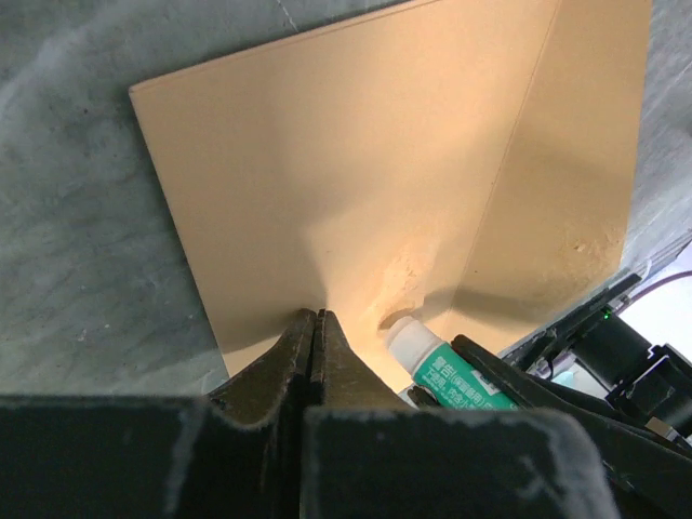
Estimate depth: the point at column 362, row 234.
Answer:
0.138 metres
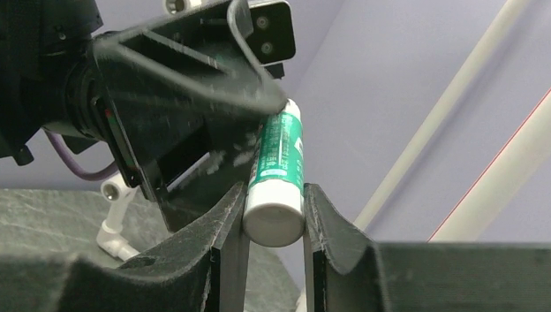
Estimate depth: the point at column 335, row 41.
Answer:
0.840 metres
